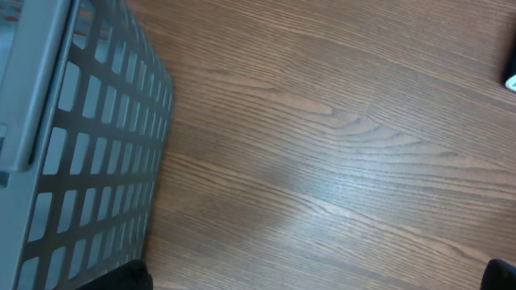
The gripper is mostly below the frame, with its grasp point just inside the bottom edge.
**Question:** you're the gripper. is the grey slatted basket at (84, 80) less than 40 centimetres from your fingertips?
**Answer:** Yes

